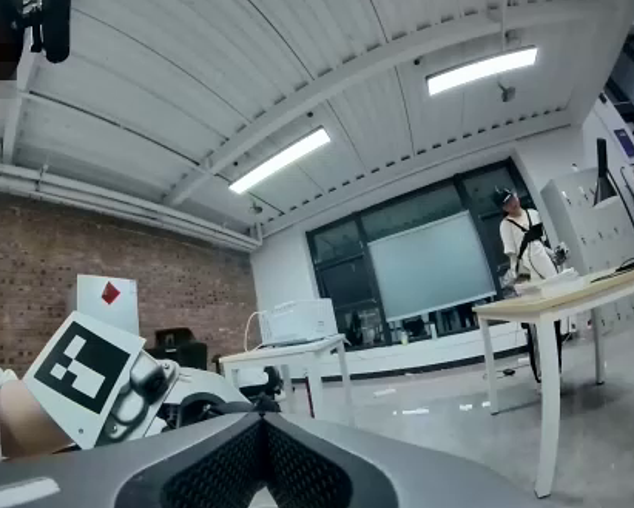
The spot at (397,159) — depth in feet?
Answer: 11 ft
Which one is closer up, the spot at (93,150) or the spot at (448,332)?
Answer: the spot at (93,150)
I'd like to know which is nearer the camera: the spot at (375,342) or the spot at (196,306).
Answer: the spot at (196,306)
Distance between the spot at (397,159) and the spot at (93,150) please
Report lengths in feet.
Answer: 12 ft
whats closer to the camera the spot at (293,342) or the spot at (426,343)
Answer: the spot at (293,342)
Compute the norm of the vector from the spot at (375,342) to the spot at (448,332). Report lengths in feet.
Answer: 3 ft
